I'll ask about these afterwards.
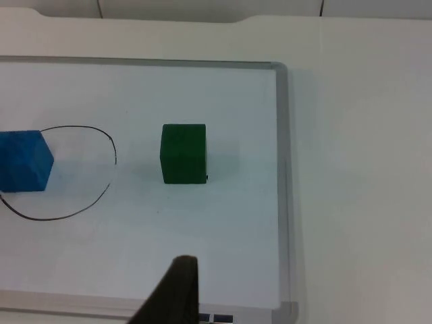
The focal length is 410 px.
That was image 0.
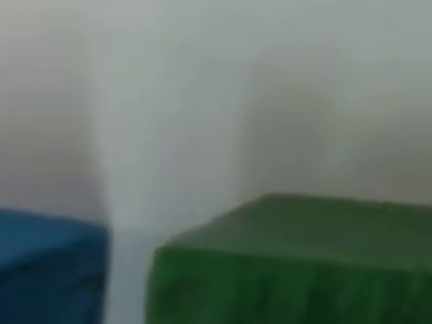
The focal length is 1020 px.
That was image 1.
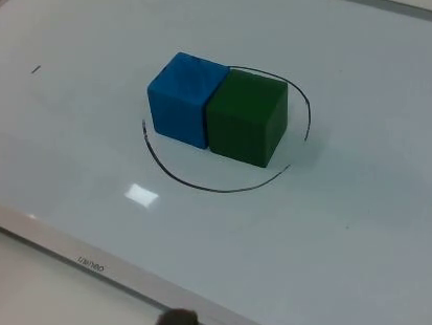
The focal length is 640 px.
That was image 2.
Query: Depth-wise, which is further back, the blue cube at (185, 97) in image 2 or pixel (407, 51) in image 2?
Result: pixel (407, 51) in image 2
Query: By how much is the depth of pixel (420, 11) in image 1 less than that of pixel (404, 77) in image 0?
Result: 43.4 cm
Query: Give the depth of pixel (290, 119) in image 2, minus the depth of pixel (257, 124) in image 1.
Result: 37.9 cm
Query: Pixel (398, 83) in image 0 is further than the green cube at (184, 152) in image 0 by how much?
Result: 14.1 cm
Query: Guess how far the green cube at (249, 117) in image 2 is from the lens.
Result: 46.6 cm
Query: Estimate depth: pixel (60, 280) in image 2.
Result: 44.6 cm
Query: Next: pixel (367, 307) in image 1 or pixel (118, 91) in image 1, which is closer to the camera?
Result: pixel (367, 307) in image 1
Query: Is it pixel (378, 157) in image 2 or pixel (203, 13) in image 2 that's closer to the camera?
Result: pixel (378, 157) in image 2
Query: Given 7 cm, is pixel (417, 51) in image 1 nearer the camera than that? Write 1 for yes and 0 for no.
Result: 0
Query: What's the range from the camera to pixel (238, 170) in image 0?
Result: 48.1 cm
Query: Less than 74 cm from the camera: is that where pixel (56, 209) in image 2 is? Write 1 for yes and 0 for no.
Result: 1
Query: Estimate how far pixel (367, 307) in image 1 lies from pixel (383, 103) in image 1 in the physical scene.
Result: 5.5 cm
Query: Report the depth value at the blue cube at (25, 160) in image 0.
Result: 43.1 cm
